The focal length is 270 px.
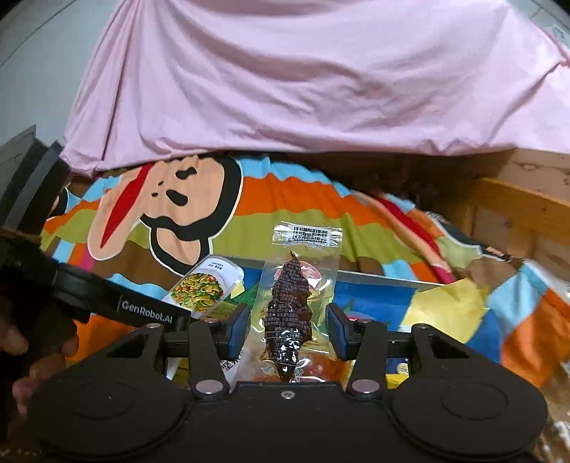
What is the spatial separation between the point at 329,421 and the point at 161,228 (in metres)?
0.413

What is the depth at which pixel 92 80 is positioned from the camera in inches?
22.90

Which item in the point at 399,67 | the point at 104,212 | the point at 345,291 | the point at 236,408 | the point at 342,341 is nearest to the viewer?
the point at 236,408

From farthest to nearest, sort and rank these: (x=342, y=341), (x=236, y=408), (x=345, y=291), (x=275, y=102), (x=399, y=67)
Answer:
1. (x=275, y=102)
2. (x=399, y=67)
3. (x=345, y=291)
4. (x=342, y=341)
5. (x=236, y=408)

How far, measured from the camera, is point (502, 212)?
1.152 feet

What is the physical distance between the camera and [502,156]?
353mm

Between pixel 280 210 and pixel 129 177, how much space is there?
1.184ft

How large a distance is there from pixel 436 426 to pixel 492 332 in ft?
0.733

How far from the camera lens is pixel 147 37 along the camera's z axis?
59.1cm

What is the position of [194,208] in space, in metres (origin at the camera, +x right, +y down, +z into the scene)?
(-0.158, -0.062, 0.428)

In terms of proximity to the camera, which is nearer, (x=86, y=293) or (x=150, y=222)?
(x=86, y=293)

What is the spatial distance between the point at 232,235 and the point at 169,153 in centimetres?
28.2

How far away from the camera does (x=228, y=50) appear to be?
49.6 cm

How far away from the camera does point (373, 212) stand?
0.418 meters

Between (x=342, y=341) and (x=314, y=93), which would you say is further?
(x=314, y=93)

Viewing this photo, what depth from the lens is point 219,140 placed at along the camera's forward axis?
509 millimetres

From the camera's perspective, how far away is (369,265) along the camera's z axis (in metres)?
0.332

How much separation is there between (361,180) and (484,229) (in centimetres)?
28.9

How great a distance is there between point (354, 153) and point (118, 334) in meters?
0.561

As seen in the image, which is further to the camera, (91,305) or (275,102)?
(275,102)

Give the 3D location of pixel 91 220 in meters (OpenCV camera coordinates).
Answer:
(-0.367, -0.046, 0.398)

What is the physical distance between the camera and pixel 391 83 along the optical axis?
1.239 ft

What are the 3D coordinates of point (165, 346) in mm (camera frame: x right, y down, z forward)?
(-43, 35, 81)
